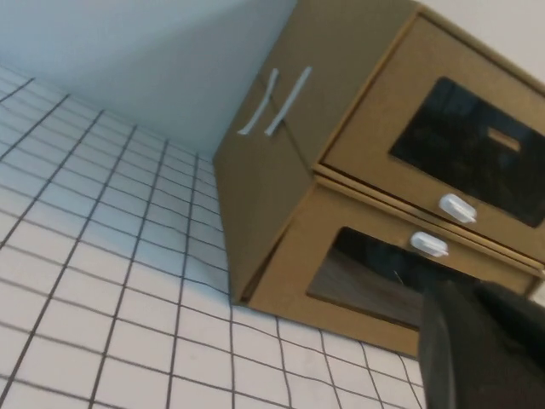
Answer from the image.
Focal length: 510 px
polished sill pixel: Not found.
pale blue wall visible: YES.
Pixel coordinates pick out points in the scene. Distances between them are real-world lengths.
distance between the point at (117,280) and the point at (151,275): 34 millimeters.
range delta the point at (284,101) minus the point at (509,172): 111 millimeters.
